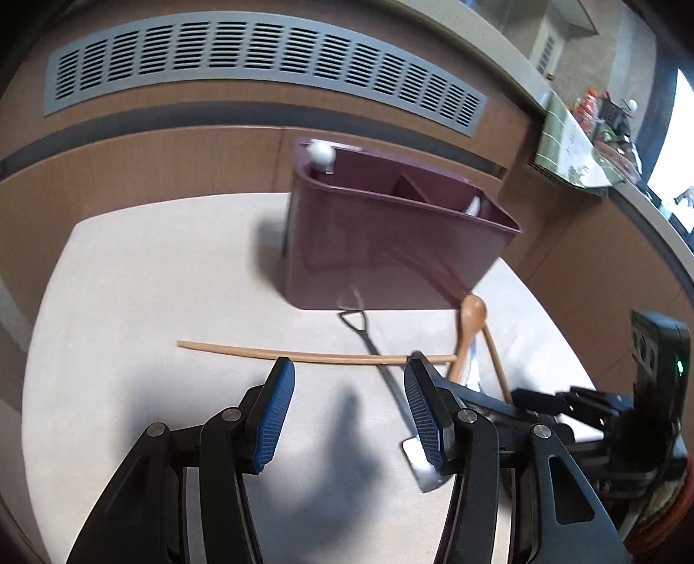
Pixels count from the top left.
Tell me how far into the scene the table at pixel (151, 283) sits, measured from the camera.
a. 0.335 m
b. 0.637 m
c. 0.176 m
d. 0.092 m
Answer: c. 0.176 m
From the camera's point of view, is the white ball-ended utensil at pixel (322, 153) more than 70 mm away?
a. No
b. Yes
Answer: b. Yes
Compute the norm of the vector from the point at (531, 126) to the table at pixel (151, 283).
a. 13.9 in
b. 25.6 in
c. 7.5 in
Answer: b. 25.6 in
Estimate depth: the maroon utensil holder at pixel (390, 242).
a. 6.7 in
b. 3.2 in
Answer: a. 6.7 in
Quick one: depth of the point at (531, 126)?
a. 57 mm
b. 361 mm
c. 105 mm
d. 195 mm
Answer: b. 361 mm
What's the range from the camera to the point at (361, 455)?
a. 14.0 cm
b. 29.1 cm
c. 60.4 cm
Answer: a. 14.0 cm
